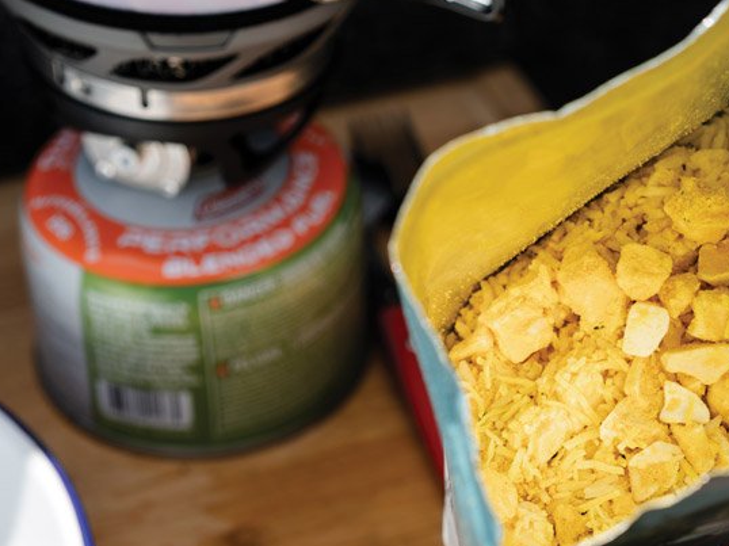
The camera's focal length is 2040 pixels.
> Compare the dried mango chunk at (702, 361) with the barcode on canister: which one is closer to the camera? Use a full sentence.
Between the barcode on canister and the dried mango chunk at (702, 361), the nearer to the camera turns out to be the dried mango chunk.
> Please estimate how far the dried mango chunk at (702, 361) lies from the barcode on canister at (145, 407). Use mm. Use a full sentence.
The straight-line distance between the dried mango chunk at (702, 361) and the barcode on canister at (145, 407) is 205 mm.
> Please tell me how long the barcode on canister is. Use mm. Use a full sentence.
In real life, the barcode on canister is about 28 mm long.
